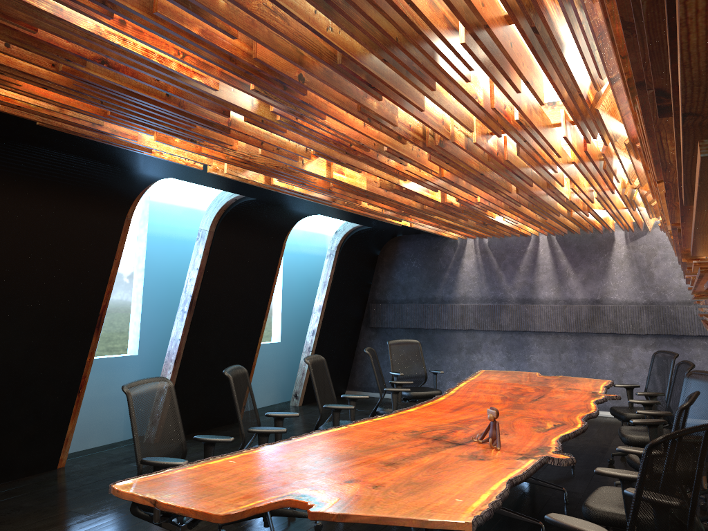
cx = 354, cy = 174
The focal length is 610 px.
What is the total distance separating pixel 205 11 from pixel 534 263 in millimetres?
9211

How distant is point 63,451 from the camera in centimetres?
648

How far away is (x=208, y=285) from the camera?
797 cm

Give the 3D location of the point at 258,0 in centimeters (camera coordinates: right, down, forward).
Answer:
(-40, -73, 256)

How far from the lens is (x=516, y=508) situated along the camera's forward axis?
17.3 feet

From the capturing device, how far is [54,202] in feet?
19.3

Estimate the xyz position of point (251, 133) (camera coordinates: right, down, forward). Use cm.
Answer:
(-74, -29, 437)

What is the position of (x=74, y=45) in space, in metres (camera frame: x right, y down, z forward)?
(-1.36, -0.63, 2.95)

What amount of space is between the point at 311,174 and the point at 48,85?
8.98 feet

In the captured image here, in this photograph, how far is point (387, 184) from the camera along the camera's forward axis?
6.36m

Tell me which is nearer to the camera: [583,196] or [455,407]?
[455,407]

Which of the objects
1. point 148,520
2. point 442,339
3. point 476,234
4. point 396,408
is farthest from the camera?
point 442,339

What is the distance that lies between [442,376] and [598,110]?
8434mm

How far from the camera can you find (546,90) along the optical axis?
528cm

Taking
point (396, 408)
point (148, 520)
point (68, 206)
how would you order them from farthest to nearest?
point (396, 408)
point (68, 206)
point (148, 520)

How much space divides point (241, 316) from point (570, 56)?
6.81 meters

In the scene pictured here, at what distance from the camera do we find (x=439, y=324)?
1123 centimetres

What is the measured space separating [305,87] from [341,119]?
63 cm

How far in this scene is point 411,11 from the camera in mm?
2588

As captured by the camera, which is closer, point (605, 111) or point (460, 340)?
point (605, 111)

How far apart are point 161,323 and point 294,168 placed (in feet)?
14.2

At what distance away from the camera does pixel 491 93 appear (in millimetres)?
3737

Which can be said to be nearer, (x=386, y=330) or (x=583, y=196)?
(x=583, y=196)
